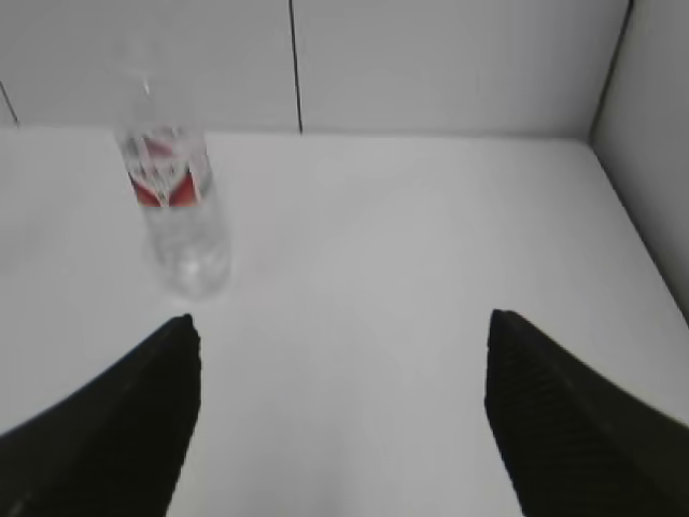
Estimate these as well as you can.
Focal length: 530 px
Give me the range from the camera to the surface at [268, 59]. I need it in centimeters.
That's 67.8 cm.
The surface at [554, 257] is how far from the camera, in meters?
Somewhere near 0.534 m.
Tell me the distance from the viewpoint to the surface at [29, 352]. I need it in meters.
0.440 m, roughly.
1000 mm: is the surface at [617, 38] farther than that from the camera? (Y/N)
N
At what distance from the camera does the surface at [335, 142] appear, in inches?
Approximately 26.5 in.
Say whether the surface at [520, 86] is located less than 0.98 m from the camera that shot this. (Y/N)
Y
